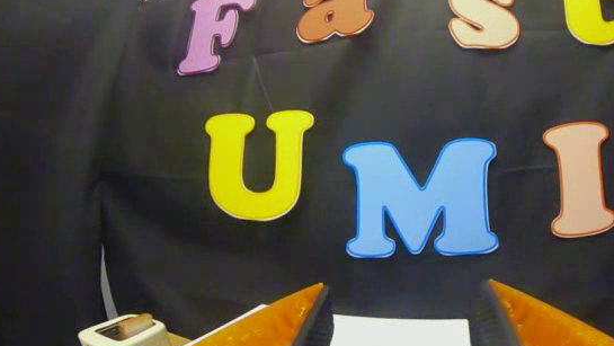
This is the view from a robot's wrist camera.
Point (x=358, y=59): less than 390 millimetres from camera? Answer yes or no.
=> No.
Camera-to-point (x=456, y=120) range?
=> 733 millimetres.
Quick one: depth of point (x=589, y=249)?
=> 586 millimetres.
what is distance between point (x=572, y=12) and point (x=537, y=103)
=> 306 millimetres.
How far off is point (x=108, y=30) from whoever took this picture?
=> 1086 millimetres.
How far away from the viewer does point (x=572, y=12) sit?
=> 636 millimetres.
